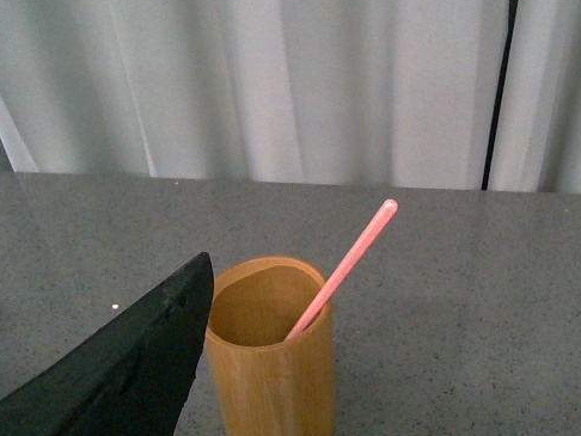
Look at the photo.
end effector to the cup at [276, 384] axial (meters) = 0.096
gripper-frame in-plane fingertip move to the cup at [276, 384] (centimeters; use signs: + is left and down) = 5.7, 17.9
